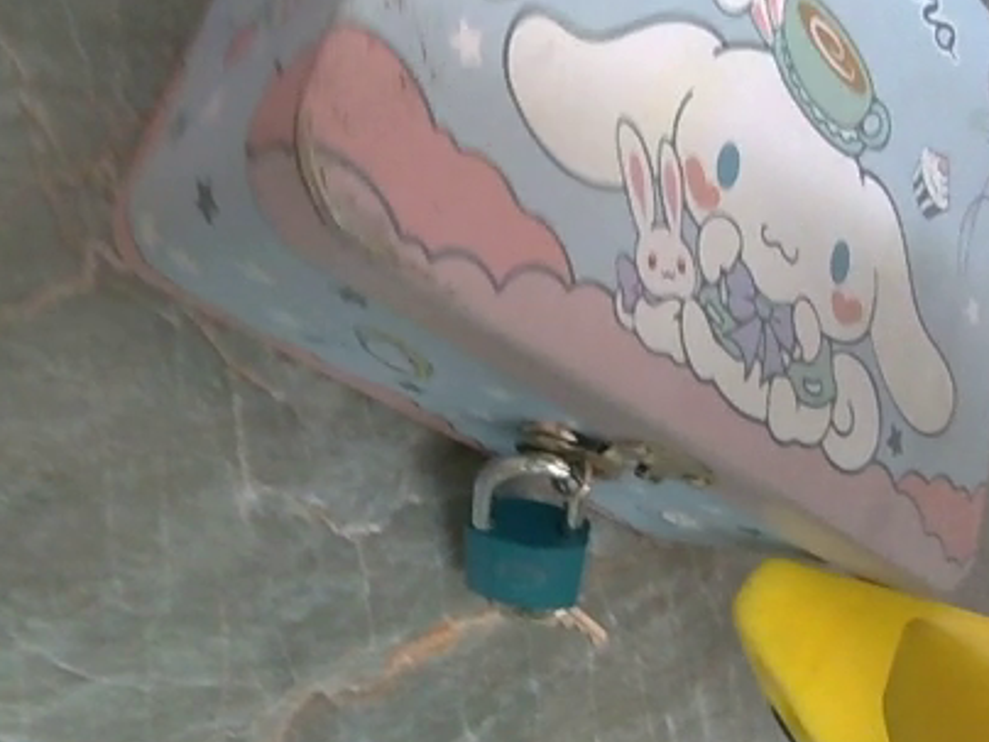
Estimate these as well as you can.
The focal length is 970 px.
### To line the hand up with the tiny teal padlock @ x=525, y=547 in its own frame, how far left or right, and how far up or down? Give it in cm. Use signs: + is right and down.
(2.3, 5.7)

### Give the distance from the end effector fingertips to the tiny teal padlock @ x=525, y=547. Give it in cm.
10.5

